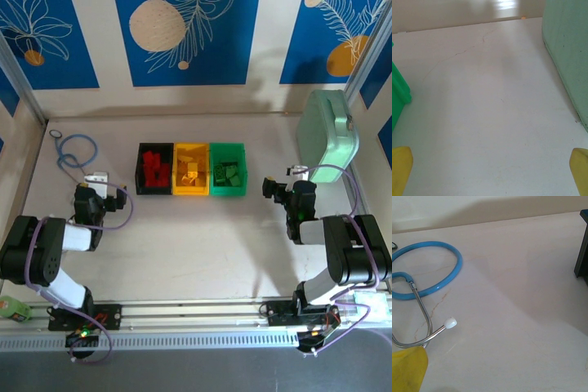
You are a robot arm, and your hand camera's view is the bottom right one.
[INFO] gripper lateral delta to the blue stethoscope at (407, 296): 14 cm to the left.
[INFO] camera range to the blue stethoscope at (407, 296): 23 cm.
